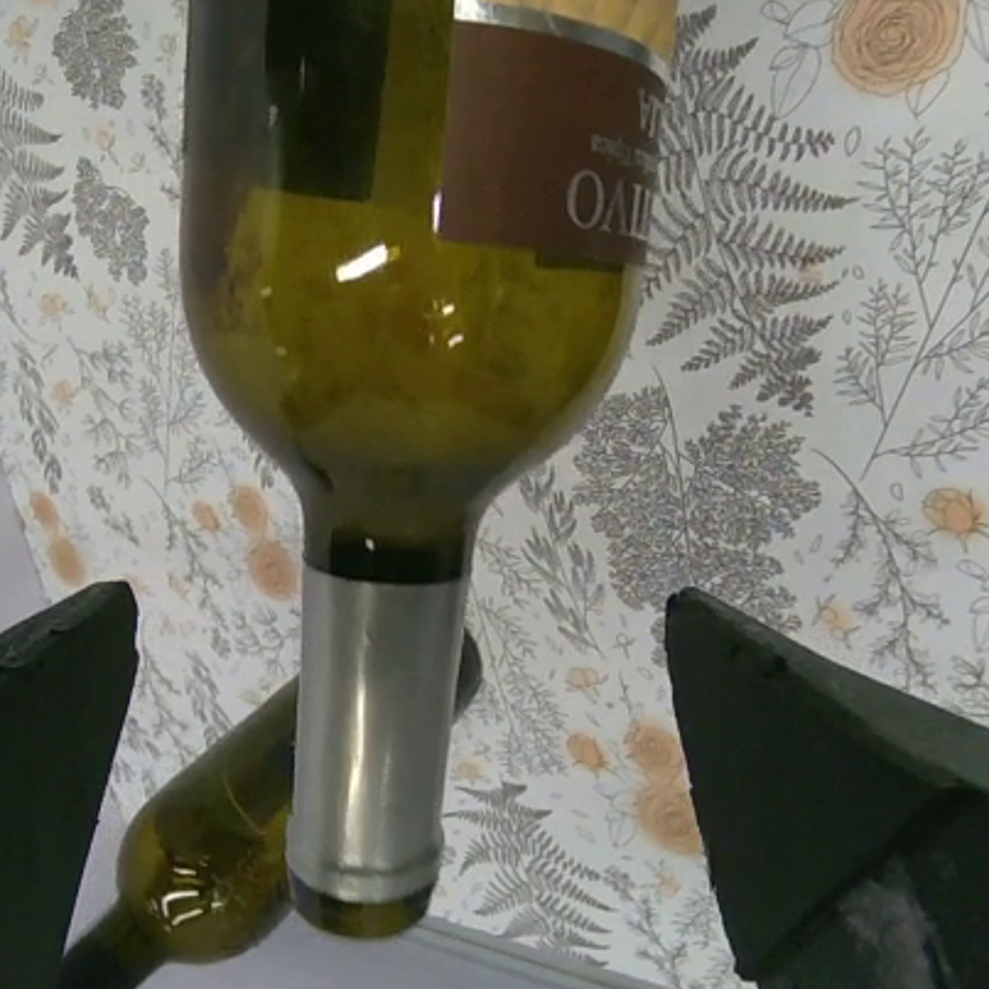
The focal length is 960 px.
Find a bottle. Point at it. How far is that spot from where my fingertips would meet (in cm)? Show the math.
Where the fingertips would meet: at (396, 612), depth ≈ 14.9 cm
Bottle: at (200, 865), depth ≈ 36.8 cm
Ahead = object depth − fingertip depth = 36.8 − 14.9 = 21.9 cm
Right of the fingertips ≈ -7.9 cm
Down from the fingertips ≈ 12.7 cm
Straight-line distance = √(ahead² + right² + down²) = √(21.9² + (-7.9)² + 12.7²) = 26.5 cm
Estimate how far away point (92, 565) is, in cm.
68.0
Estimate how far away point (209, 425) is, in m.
0.563
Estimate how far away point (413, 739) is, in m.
0.158
